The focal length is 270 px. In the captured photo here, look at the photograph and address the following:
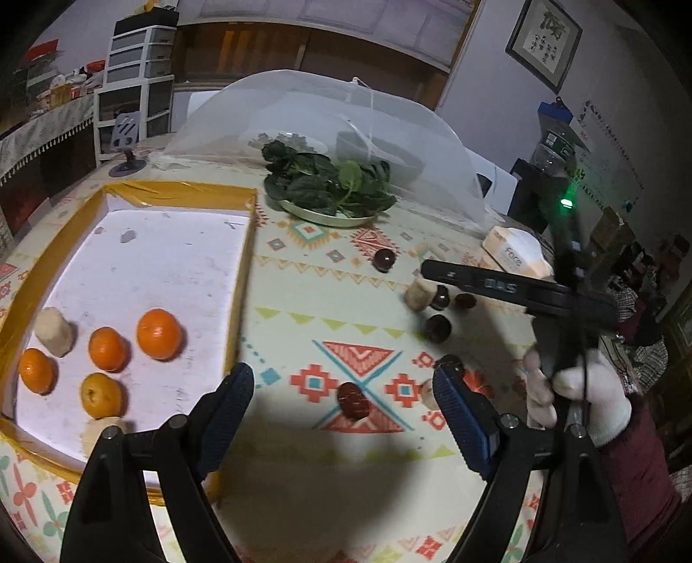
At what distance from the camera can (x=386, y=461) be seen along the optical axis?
0.553 ft

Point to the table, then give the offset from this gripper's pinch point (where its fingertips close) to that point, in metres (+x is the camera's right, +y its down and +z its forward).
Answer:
(302,303), offset (-0.039, -0.026, 0.121)

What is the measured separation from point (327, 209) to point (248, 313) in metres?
0.185

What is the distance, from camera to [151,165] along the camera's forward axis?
14.15 inches

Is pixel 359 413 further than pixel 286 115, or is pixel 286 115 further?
pixel 286 115

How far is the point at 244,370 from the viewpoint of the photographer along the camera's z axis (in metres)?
0.104

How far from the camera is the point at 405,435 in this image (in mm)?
188

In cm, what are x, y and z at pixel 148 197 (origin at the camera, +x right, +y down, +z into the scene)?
(-25.3, -12.5, 26.1)

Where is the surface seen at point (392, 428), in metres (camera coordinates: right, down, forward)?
(0.039, 0.106, 0.189)

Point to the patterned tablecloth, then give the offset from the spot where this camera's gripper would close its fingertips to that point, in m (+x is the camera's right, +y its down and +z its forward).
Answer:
(302, 328), offset (-0.036, -0.004, 0.101)

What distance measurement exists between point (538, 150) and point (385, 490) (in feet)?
6.483

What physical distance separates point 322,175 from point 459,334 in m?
0.264

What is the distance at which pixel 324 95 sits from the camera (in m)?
0.439

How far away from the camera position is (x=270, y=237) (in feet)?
1.003

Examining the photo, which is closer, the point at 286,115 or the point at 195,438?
the point at 195,438

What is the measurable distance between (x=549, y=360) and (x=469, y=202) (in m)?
0.406

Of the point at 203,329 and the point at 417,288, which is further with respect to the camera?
the point at 417,288

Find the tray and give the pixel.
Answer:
(242, 277)

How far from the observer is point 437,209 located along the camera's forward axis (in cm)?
48.1

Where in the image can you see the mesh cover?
[328, 113]

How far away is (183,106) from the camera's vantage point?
1014 mm
